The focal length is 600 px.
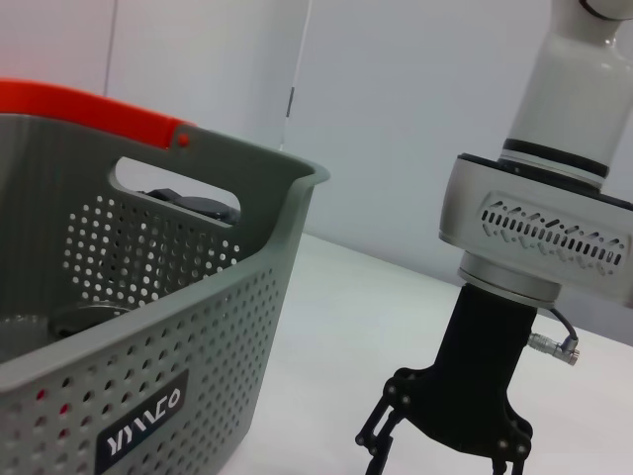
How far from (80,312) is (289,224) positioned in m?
0.243

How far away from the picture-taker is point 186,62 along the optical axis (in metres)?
0.645

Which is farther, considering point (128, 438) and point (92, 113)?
point (92, 113)

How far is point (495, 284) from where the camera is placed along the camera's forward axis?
304 mm

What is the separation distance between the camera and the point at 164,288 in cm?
46.6

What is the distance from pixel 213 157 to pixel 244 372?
159 millimetres

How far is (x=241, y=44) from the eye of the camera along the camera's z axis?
0.736m

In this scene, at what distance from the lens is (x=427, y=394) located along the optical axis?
33.0 centimetres

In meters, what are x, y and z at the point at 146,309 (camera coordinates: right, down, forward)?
(-0.061, 0.025, 0.226)

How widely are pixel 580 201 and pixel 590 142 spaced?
0.032 m

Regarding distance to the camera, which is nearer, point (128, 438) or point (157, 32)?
point (128, 438)

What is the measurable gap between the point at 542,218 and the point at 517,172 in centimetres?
2.6

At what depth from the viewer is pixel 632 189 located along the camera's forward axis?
0.821m

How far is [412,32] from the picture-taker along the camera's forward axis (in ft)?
2.720

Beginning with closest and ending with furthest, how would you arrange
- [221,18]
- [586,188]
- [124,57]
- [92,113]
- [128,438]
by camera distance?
[128,438]
[586,188]
[92,113]
[124,57]
[221,18]

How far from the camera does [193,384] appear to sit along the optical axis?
0.286 meters

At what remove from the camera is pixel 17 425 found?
0.185 metres

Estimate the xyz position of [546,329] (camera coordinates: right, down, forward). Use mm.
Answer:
(299, 111, 770)

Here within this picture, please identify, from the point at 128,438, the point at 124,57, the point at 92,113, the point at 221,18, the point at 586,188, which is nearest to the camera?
the point at 128,438

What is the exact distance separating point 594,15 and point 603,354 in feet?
1.782

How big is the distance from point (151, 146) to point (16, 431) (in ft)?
0.949

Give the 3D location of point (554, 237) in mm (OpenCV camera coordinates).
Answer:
(115, -2, 285)

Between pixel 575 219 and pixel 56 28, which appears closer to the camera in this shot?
pixel 575 219
